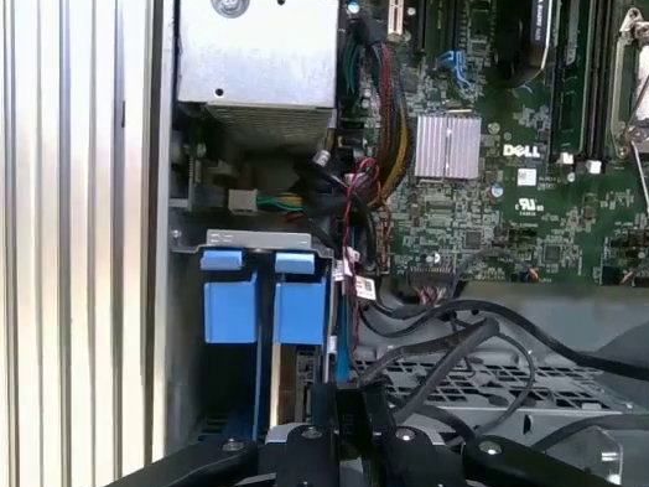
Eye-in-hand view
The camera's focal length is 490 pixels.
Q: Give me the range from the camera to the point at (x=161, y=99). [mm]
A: Relative to the camera, the point at (x=161, y=99) sits at a depth of 187 millimeters.
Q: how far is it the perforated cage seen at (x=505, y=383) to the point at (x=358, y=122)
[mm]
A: distance from the perforated cage seen at (x=505, y=383) to the point at (x=358, y=122) is roughly 196 millimeters
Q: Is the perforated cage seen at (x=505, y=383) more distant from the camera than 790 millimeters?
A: Nope.
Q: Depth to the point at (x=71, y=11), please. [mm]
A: The z-distance from the camera to the point at (x=71, y=11) is 341 millimeters.
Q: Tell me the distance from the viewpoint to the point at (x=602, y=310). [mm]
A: Looking through the camera, the point at (x=602, y=310) is about 370 millimeters away.
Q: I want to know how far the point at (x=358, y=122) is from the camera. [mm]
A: The camera is separated from the point at (x=358, y=122) by 331 millimeters.
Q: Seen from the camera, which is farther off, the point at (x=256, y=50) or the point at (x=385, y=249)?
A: Depth comparison of the point at (x=256, y=50) and the point at (x=385, y=249): the farther is the point at (x=385, y=249).
